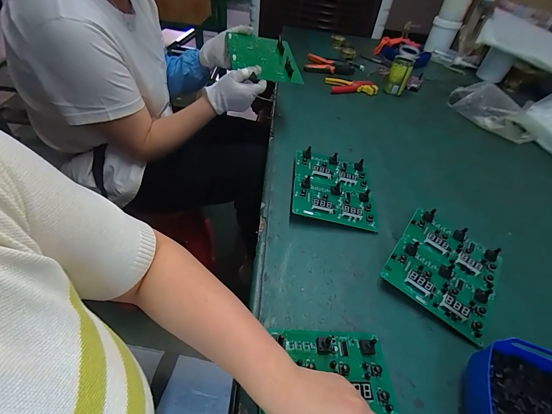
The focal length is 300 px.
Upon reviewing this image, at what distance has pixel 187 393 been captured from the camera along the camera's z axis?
407 mm

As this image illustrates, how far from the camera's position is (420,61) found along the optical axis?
47.81 inches

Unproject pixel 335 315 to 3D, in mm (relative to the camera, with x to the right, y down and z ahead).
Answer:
(87, 159, 444)

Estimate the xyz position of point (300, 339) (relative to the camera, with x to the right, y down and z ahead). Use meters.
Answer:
(0.031, 0.172, 0.394)

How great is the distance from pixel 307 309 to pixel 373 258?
159 mm

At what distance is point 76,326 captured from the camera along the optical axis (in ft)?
0.668

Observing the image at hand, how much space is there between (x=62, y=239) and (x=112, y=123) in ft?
1.589

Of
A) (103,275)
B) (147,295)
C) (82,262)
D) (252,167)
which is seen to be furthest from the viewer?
(252,167)

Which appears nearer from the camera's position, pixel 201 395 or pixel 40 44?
pixel 201 395

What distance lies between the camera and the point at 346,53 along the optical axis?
1.183 m

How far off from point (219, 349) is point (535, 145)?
3.318 feet

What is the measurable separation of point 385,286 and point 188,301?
12.48 inches

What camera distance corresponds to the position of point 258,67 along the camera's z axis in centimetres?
65.5

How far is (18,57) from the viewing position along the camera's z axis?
550 millimetres

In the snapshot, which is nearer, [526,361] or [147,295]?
[147,295]

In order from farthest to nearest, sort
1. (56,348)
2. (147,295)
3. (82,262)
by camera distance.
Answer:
1. (147,295)
2. (82,262)
3. (56,348)

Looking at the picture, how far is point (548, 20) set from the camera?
116.1cm

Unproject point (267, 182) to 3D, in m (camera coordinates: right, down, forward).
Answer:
(-0.018, -0.050, 0.635)

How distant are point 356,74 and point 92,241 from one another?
1121 mm

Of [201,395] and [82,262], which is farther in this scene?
[201,395]

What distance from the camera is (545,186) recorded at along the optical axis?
72.0 cm

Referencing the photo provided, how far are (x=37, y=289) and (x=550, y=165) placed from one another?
41.71 inches

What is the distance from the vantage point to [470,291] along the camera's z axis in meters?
0.485
